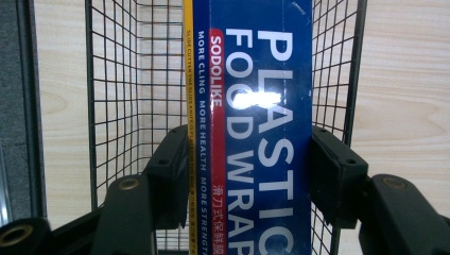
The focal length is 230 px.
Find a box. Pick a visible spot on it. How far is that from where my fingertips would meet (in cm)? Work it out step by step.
Where the fingertips would meet: at (244, 142), depth ~ 11.4 cm
Box: at (247, 36), depth ~ 8.0 cm
Ahead = object depth - fingertip depth = 8.0 - 11.4 = -3.4 cm
Right of the fingertips ~ -0.2 cm
Down from the fingertips ~ -3.9 cm
Straight-line distance = sqrt(ahead**2 + right**2 + down**2) = sqrt((-3.4)**2 + (-0.2)**2 + (-3.9)**2) = 5.2 cm
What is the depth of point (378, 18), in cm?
20.1
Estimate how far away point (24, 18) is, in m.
0.08
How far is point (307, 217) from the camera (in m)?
0.09
